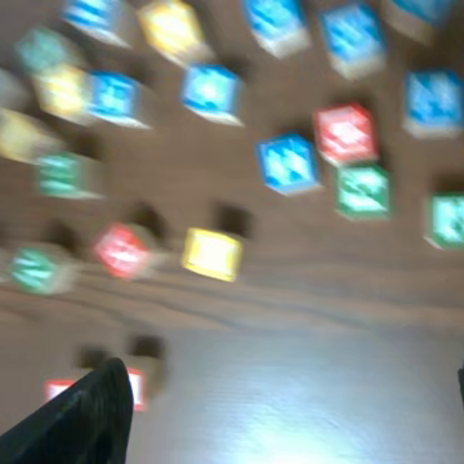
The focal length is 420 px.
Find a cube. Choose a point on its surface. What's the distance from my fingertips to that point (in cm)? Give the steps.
Where the fingertips would meet: at (282, 384), depth ≈ 9.5 cm
Cube: at (352, 31), depth ≈ 27.3 cm
Forward = object depth − fingertip depth = 27.3 − 9.5 = 17.8 cm
Right of the fingertips ≈ 4.6 cm
Down from the fingertips ≈ -16.5 cm
Distance = √(forward² + right² + down²) = √(17.8² + 4.6² + (-16.5)²) = 24.7 cm
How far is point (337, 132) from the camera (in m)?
0.276
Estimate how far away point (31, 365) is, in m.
0.356
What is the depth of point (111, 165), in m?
0.342
